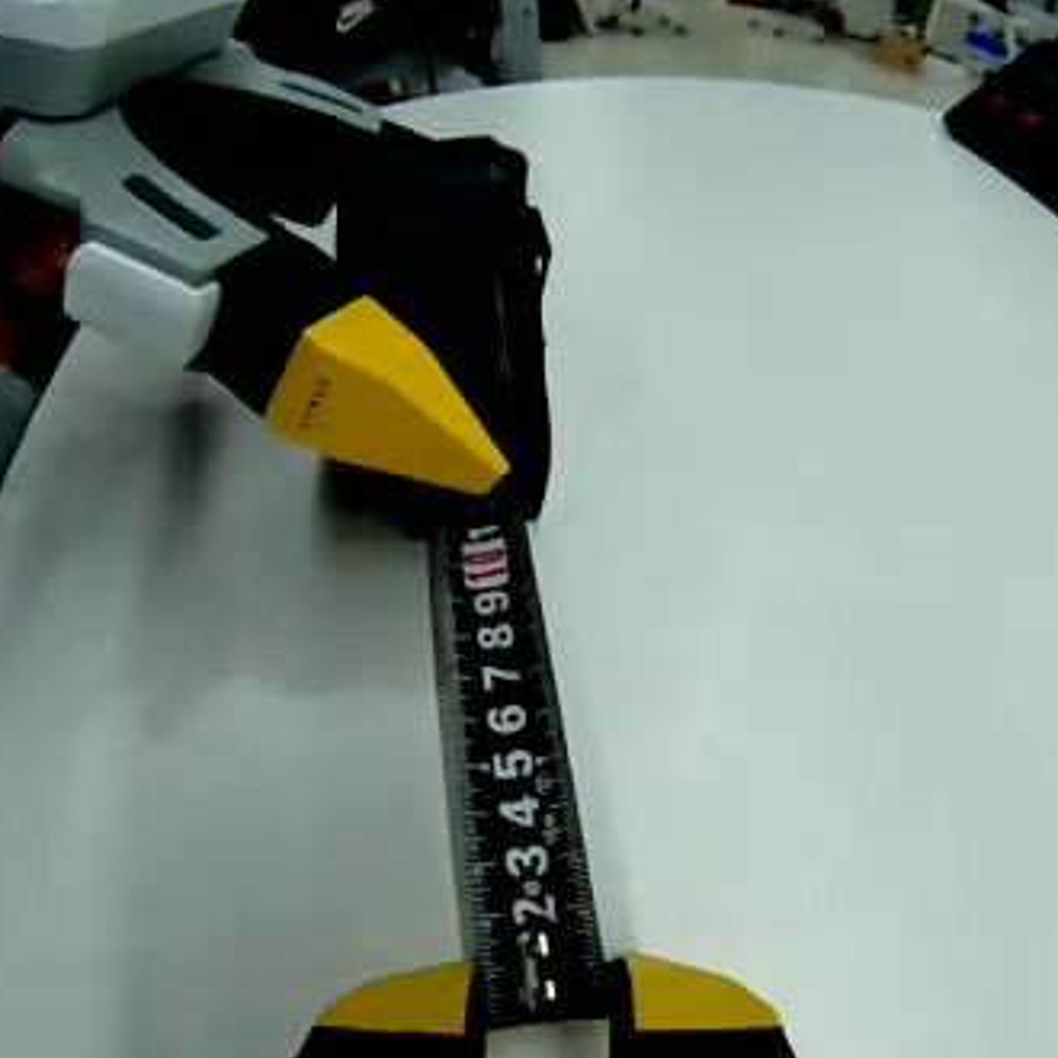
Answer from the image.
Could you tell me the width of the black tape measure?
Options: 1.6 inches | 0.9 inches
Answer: 0.9 inches
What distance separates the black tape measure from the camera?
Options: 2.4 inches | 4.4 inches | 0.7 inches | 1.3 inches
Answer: 4.4 inches
